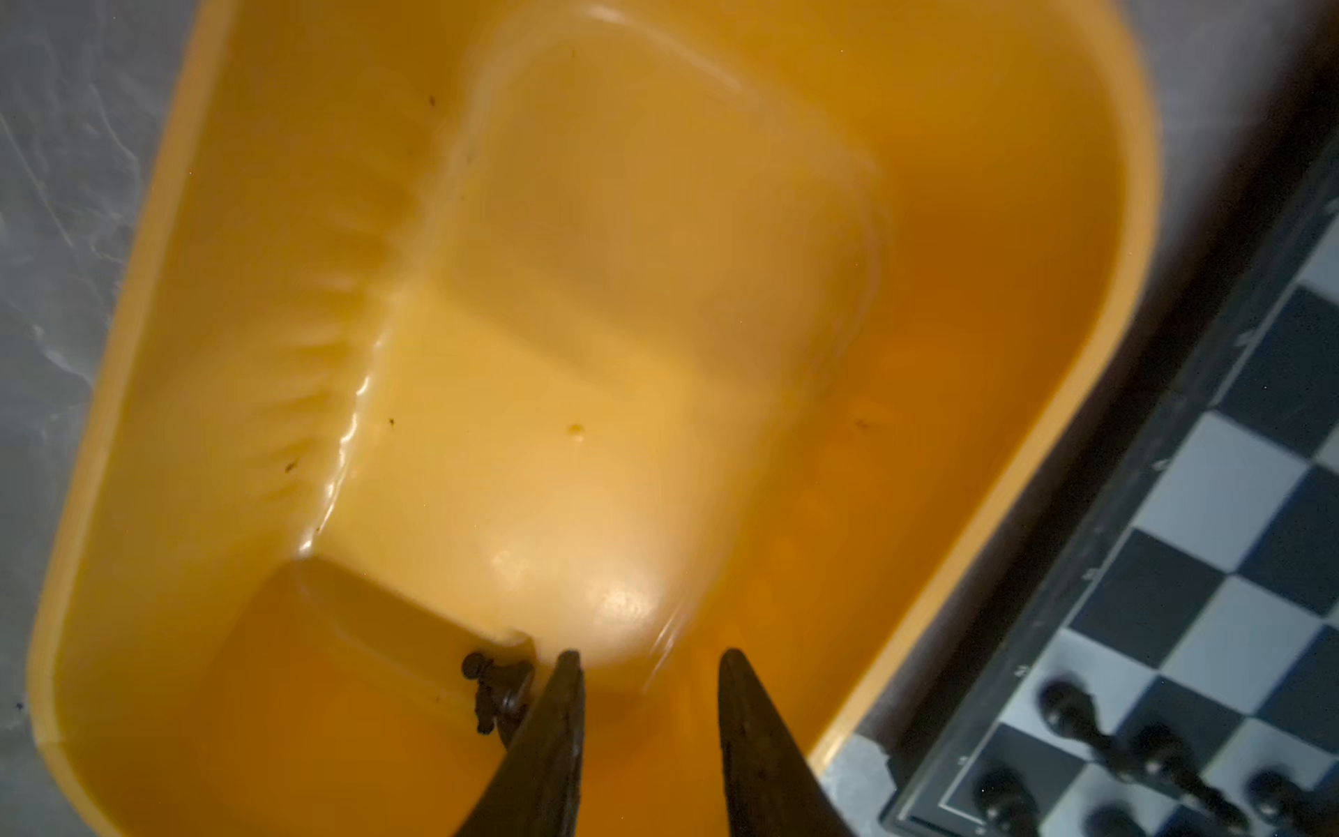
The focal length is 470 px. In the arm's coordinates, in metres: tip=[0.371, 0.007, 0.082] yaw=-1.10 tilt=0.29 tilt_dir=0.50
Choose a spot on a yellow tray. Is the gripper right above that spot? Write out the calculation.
Yellow tray: pixel (616, 333)
Going straight down, the gripper lands at: (650, 533)
Gap right in the image: about -0.010 m
Gap up in the image: about 0.064 m
Image right, in the arm's axes = (cos(yaw), sin(yaw)) = (cos(-1.10), sin(-1.10)) = (0.454, -0.891)
Image up, in the arm's axes = (-sin(yaw), cos(yaw)) = (0.891, 0.454)
Move = gap right * image right + gap up * image up = -0.010 * (0.454, -0.891) + 0.064 * (0.891, 0.454) = (0.052, 0.038) m
Target = tip + move = (0.371, 0.007) + (0.052, 0.038) = (0.423, 0.045) m
Distance to move = sqrt(0.052^2 + 0.038^2) = 0.064 m
Lined up (within 0.02 m)? 0.064 >= 0.02, so no
